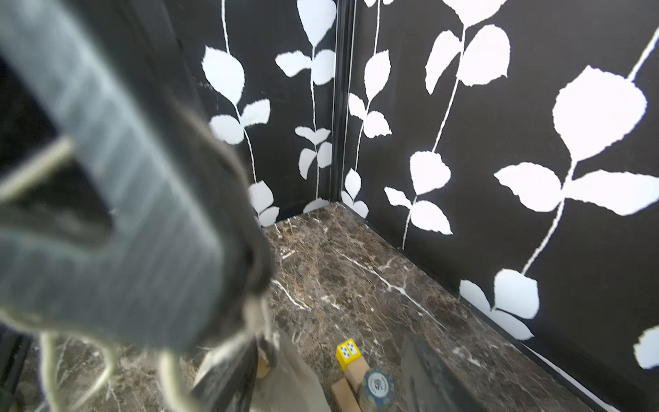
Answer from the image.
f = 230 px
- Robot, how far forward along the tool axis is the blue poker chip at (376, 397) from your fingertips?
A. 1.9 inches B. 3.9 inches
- B
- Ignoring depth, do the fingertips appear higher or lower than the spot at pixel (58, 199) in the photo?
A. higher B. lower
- B
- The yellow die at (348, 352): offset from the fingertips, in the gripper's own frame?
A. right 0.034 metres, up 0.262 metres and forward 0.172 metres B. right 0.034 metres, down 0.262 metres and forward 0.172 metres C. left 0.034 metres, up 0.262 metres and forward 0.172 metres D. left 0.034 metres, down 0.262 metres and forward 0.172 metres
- B
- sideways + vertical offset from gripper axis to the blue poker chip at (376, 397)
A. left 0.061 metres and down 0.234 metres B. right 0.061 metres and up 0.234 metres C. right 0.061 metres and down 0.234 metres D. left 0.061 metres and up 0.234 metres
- C
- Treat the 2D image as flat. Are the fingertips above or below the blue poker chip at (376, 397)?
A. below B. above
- B
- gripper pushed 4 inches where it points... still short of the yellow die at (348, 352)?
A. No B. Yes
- B
